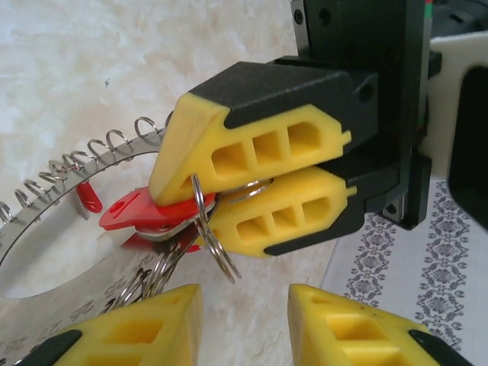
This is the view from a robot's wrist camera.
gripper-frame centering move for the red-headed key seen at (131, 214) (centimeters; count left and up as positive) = +3.7, +2.1
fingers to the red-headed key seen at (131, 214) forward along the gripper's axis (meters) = 0.016
